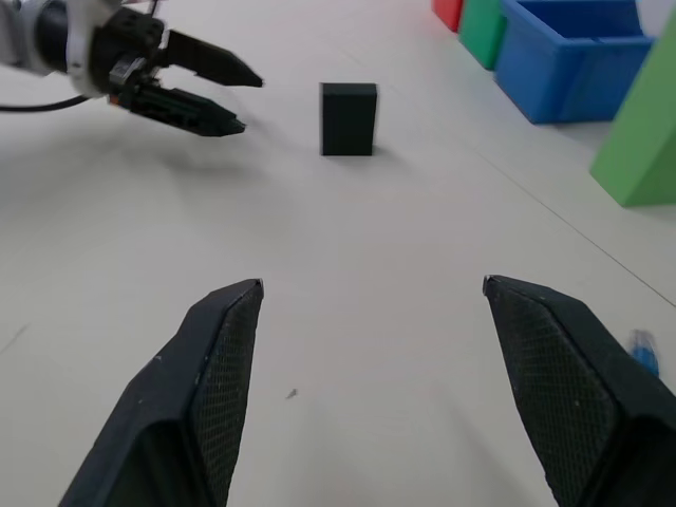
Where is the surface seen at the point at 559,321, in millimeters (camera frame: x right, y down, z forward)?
(40, 12, 72)

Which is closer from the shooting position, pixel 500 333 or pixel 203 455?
pixel 203 455

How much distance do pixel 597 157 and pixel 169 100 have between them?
0.31 metres

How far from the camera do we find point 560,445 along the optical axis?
0.07 m

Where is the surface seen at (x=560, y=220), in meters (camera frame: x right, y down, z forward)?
(0.159, -0.021, 0.286)

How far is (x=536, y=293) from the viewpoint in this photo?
0.270ft

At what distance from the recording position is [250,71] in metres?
0.34

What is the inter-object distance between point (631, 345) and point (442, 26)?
0.48 metres

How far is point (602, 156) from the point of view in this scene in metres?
0.31

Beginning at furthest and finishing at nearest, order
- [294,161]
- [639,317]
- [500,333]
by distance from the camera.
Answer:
[294,161] → [639,317] → [500,333]

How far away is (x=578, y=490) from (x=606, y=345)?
0.076ft

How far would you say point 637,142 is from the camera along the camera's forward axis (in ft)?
0.92

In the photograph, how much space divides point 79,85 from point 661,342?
38.0 centimetres

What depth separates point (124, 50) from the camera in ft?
0.87

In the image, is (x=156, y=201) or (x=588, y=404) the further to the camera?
(x=156, y=201)

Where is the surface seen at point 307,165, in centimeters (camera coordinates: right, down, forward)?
(-1.8, -6.6, 32.4)

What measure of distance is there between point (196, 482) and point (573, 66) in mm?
403

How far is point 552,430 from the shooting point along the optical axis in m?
0.07

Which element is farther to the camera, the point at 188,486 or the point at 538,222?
the point at 538,222

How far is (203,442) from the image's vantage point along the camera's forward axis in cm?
6.1

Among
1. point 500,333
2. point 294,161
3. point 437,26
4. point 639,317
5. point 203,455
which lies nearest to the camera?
point 203,455

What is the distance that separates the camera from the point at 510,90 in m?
0.40

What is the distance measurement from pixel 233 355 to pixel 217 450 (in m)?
0.02
